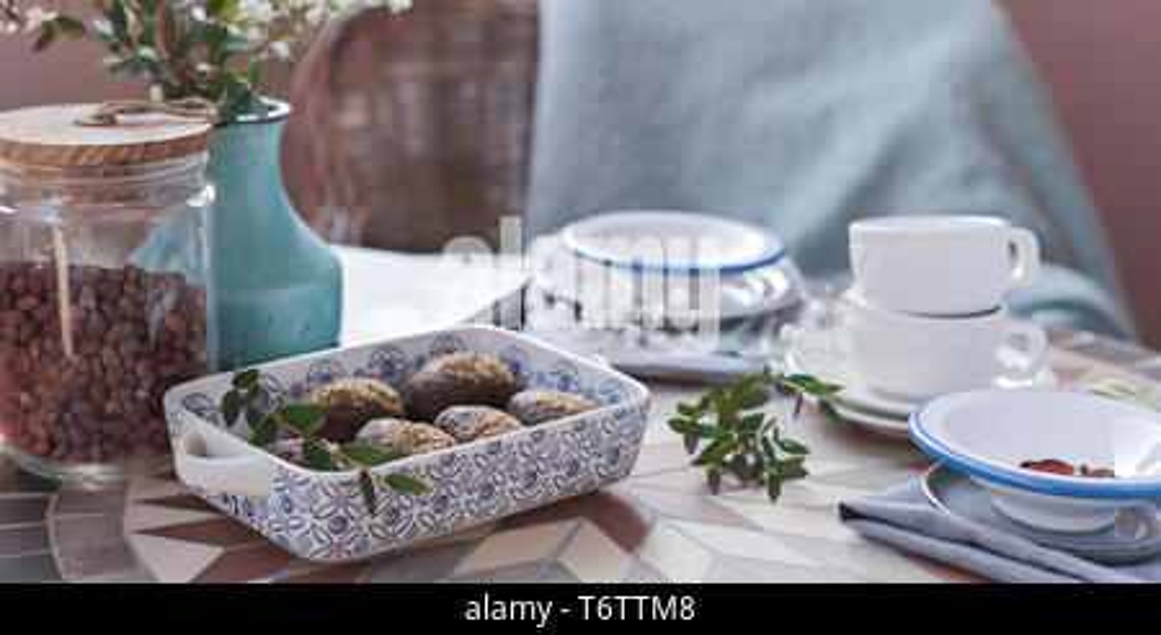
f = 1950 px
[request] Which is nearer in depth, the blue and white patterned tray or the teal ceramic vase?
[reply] The blue and white patterned tray
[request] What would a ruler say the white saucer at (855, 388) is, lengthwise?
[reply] 166 mm
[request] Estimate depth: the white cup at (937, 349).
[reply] 1145 mm
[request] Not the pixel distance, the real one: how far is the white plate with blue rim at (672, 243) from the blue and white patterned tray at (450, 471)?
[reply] 496 mm
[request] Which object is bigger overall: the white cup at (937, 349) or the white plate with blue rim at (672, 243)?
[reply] The white plate with blue rim
